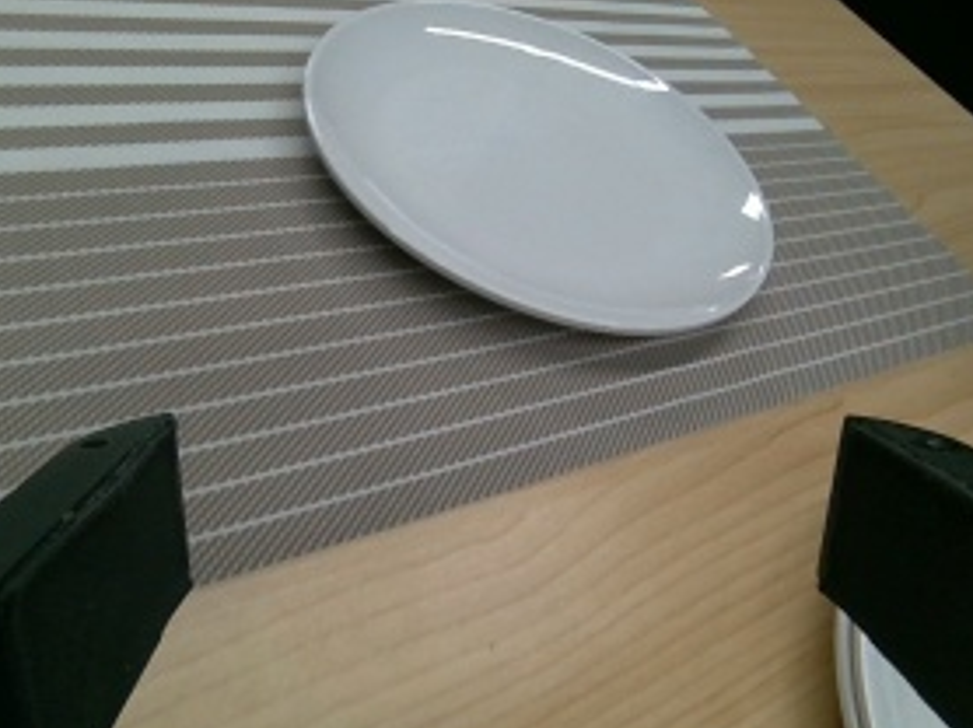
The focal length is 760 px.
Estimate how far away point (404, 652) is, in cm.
18.8
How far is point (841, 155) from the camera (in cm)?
42.6
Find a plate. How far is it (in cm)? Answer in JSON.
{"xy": [526, 159], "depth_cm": 31.9}
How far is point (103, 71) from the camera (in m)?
0.279
